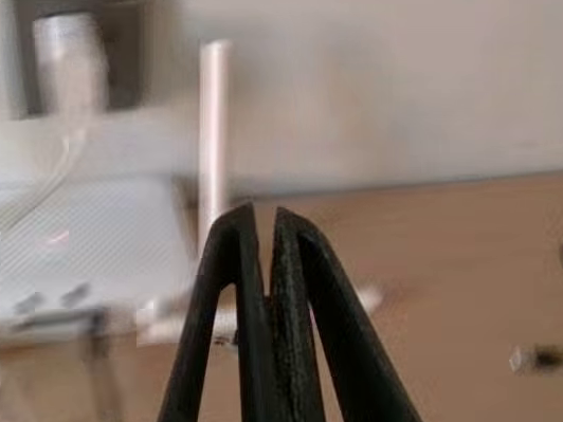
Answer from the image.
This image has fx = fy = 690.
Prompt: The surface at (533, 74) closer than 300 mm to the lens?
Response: No

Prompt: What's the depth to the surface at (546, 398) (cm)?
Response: ~48.9 cm

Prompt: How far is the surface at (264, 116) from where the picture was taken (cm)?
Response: ~54.3 cm

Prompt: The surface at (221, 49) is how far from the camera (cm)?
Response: ~45.5 cm

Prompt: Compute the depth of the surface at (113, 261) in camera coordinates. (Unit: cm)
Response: ~47.7 cm

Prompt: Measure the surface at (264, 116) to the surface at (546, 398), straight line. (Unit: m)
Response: ~0.287 m

